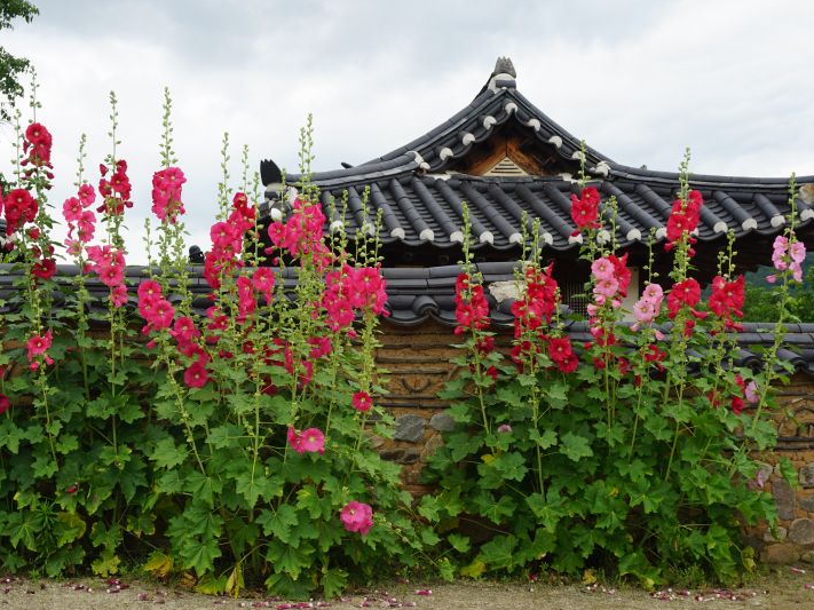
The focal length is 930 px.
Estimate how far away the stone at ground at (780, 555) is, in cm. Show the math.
Endpoints: (760, 553), (800, 553)
Actual span ≈ 27.0 cm
Span in pixels = 800 - 760 = 40 px
Depth = focal length · actual span / span in pixels = 930 · 27.0 / 40 = 627.8 cm
